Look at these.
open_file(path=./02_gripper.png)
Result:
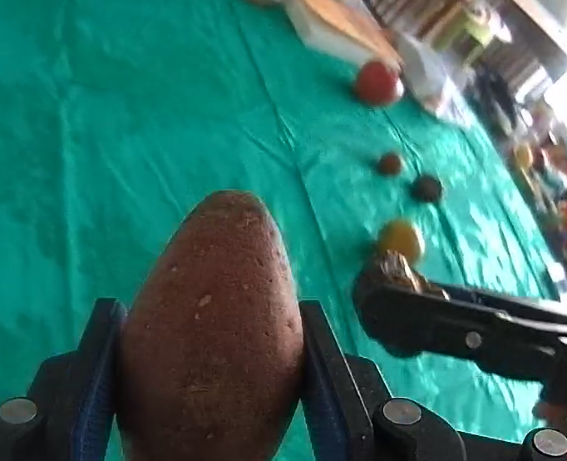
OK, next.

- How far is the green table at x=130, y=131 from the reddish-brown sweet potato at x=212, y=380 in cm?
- Looks like 33.9 centimetres.
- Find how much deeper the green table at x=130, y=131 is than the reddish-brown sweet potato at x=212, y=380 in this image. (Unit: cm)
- by 30.1 centimetres
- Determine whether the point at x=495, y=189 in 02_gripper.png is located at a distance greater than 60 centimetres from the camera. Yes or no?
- Yes.
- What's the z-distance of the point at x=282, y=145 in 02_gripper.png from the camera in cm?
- Maybe 51.8 centimetres.
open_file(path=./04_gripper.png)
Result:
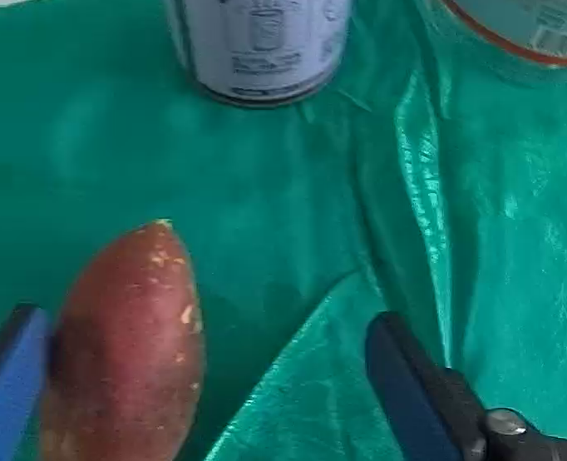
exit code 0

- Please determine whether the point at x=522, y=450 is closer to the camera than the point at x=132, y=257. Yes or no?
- Yes.
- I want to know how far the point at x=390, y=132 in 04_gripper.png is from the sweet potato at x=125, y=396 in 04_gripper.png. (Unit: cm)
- ~11.6 centimetres
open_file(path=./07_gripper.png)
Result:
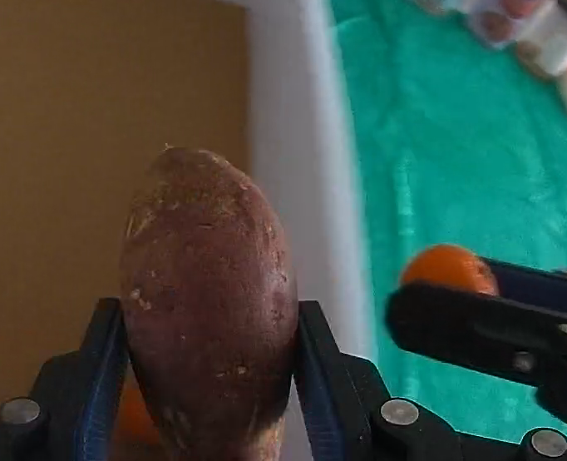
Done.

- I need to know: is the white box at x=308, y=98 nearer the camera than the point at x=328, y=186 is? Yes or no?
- No.
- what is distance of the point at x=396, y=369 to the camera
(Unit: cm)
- It's roughly 31.2 centimetres from the lens.
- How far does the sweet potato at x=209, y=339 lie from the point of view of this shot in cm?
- The camera is 9.9 centimetres from the sweet potato at x=209, y=339.
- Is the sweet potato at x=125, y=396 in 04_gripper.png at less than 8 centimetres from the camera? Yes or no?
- No.
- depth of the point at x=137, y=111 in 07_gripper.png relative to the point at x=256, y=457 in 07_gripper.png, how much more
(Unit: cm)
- Looks like 21.3 centimetres.
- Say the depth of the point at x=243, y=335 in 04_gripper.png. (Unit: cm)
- 14.1 centimetres from the camera.
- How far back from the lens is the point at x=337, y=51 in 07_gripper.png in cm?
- About 44.8 centimetres.
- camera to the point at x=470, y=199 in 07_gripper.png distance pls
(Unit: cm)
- Roughly 42.9 centimetres from the viewpoint.
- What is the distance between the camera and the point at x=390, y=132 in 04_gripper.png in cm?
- It's 16.7 centimetres away.
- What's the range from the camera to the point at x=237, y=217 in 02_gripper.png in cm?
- Approximately 11.8 centimetres.
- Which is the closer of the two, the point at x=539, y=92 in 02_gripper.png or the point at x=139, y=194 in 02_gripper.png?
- the point at x=139, y=194 in 02_gripper.png
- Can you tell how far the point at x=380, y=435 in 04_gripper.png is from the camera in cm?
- 13.2 centimetres or so.
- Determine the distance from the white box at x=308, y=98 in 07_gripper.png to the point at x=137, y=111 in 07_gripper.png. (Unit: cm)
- Looks like 11.6 centimetres.
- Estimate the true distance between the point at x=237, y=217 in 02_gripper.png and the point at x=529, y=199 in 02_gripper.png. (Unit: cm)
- I get 111.4 centimetres.
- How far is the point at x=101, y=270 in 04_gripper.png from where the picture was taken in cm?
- The depth is 11.5 centimetres.
